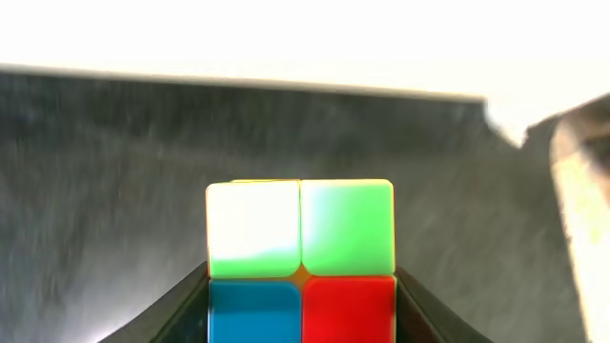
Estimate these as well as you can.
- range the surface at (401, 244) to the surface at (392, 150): 0.09 m
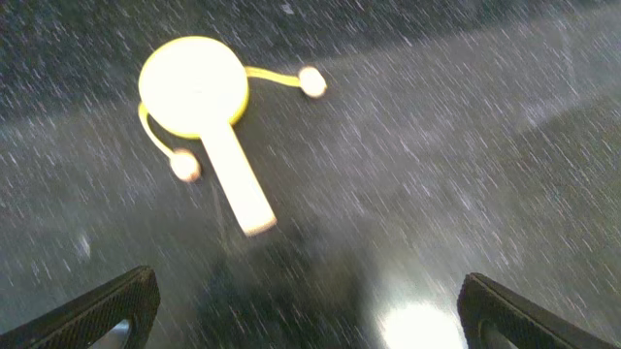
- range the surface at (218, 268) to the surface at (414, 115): 0.13 m
